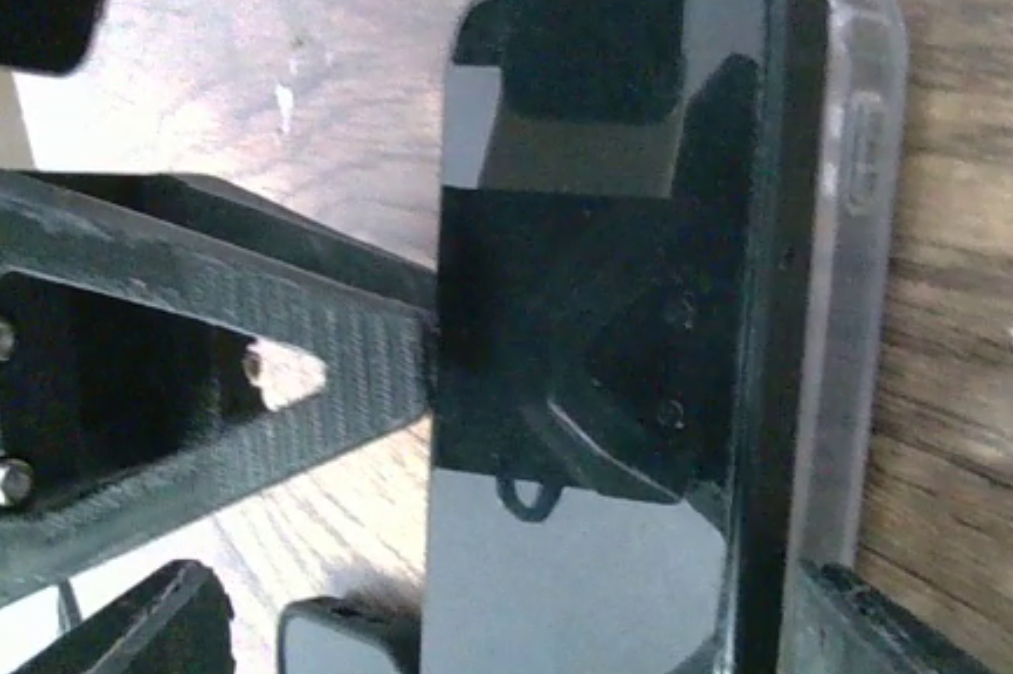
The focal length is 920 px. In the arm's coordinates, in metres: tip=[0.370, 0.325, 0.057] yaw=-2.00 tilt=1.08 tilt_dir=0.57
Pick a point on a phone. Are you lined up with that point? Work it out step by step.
Phone: at (347, 661)
Where the gripper would land, going straight down: (638, 593)
Error right in the picture ≈ -0.106 m
Error up in the picture ≈ -0.040 m
Picture right, in the arm's axes = (cos(yaw), sin(yaw)) = (cos(-2.00), sin(-2.00)) = (-0.416, -0.909)
Picture up, in the arm's axes = (-sin(yaw), cos(yaw)) = (0.909, -0.416)
Move = error right × picture right + error up × picture up = -0.106 × (-0.416, -0.909) + (-0.040) × (0.909, -0.416) = (0.008, 0.113) m
Goal = tip + move = (0.370, 0.325) + (0.008, 0.113) = (0.378, 0.438) m
Distance to move = √(0.008² + 0.113²) = 0.113 m
Lined up (within 0.02 m)? 0.113 ≥ 0.02, so no
